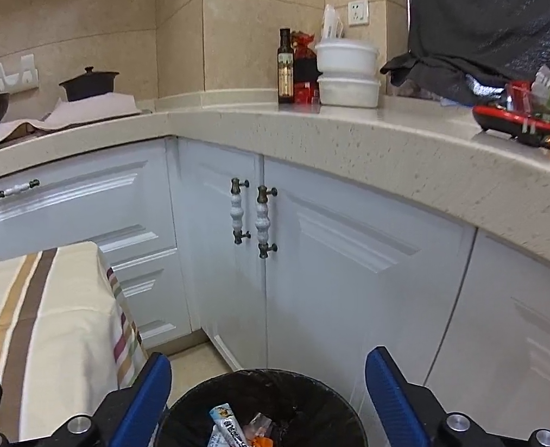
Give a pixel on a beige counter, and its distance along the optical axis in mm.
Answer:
(371,136), 287 mm

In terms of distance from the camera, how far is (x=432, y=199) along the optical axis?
248mm

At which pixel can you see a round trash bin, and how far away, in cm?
(317,396), 42.5 cm

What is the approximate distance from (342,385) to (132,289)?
654 mm

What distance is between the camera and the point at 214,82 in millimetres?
878

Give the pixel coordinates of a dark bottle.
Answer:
[286, 65]

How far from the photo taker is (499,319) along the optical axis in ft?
0.769

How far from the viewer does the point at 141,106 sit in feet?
3.932

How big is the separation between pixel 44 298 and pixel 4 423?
19.2 centimetres

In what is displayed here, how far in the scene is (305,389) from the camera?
17.21 inches

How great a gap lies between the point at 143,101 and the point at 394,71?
93.2cm

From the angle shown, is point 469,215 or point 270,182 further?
point 270,182

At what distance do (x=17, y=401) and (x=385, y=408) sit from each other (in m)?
0.283

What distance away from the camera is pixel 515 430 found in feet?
0.698

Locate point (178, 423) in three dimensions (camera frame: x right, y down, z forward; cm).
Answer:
(-13.1, 26.5, 37.6)

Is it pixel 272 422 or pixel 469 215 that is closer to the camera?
pixel 469 215

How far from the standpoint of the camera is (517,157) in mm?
181

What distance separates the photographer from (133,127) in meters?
0.715

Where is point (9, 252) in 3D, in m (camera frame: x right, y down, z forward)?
(-0.641, 0.044, 0.617)

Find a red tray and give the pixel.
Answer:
[540, 124]

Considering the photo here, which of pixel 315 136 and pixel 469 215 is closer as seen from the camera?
pixel 469 215
